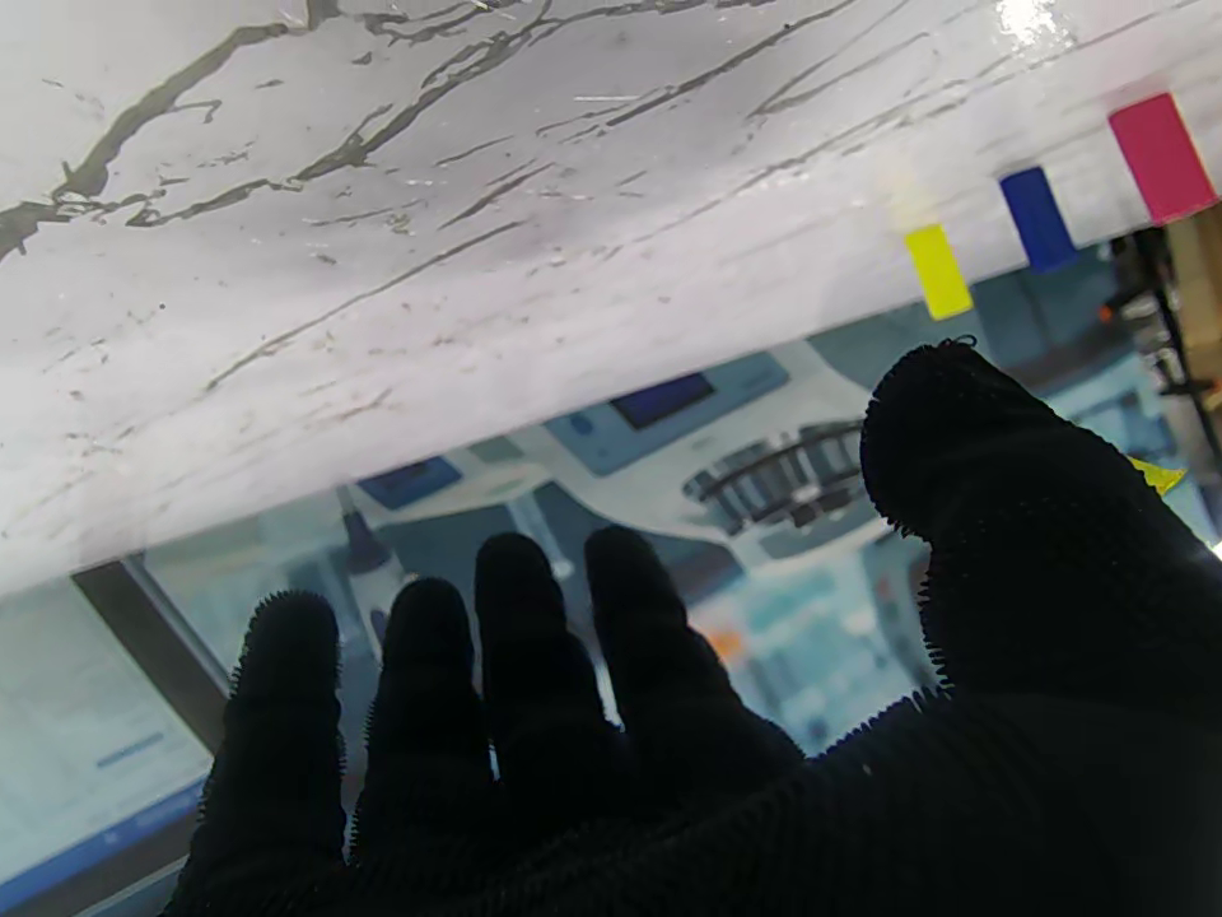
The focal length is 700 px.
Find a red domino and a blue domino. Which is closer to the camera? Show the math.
Red domino: at (1151, 131), depth ~ 24.6 cm
Blue domino: at (1044, 233), depth ~ 29.4 cm
Depths: 24.6 < 29.4
Closer: red domino
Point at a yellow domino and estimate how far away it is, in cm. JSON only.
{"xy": [947, 294], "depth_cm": 34.6}
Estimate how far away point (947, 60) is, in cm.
14.9
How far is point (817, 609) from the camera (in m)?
0.79
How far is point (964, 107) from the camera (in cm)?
17.9
